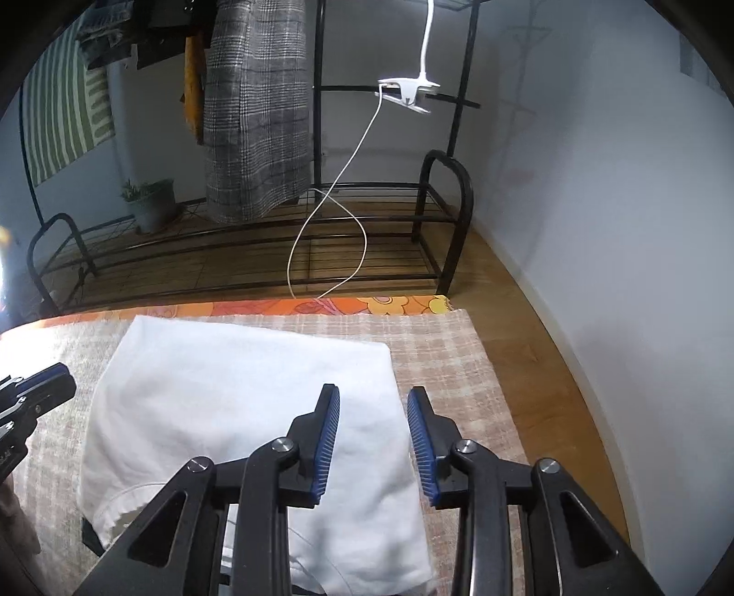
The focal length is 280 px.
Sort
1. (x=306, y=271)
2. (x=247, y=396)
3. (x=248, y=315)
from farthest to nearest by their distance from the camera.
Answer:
(x=306, y=271)
(x=248, y=315)
(x=247, y=396)

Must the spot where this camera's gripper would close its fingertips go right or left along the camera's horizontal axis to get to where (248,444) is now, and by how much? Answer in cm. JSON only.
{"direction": "left", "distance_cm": 7.5}

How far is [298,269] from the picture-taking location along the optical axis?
0.841 m

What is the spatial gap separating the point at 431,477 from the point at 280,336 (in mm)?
174

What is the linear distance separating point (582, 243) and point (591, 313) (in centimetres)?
19.2

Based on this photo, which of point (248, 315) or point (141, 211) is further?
point (141, 211)

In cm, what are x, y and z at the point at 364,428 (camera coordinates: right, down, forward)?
(-0.3, 7.3, 17.5)

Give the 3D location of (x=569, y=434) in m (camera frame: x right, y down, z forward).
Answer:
(0.493, 0.288, 0.521)

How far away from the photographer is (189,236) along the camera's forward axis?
58.7cm

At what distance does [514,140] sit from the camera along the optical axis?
773mm

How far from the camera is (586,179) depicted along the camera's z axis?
20.64 inches

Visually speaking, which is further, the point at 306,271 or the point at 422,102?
the point at 306,271

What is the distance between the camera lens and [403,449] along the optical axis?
17.0 centimetres

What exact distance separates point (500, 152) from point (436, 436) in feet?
3.766

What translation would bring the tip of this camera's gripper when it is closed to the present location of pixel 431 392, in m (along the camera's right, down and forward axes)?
(0.059, 0.036, 0.132)

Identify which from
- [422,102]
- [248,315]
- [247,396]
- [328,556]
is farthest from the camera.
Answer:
[422,102]

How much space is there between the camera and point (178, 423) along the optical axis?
0.149 m

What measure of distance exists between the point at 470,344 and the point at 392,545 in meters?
0.231

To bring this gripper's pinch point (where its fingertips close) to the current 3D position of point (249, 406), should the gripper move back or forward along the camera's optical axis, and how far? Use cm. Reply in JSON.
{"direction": "forward", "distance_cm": 3.9}

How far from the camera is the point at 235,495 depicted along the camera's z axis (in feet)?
0.208

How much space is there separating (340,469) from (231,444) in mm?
70

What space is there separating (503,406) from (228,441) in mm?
245

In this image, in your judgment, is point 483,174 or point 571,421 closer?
point 571,421

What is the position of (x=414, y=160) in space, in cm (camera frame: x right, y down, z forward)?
(20.2, -69.4, 109.8)

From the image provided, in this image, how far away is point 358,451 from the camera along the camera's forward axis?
165 millimetres

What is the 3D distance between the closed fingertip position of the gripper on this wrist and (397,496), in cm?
8.2

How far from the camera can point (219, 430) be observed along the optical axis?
15.2cm
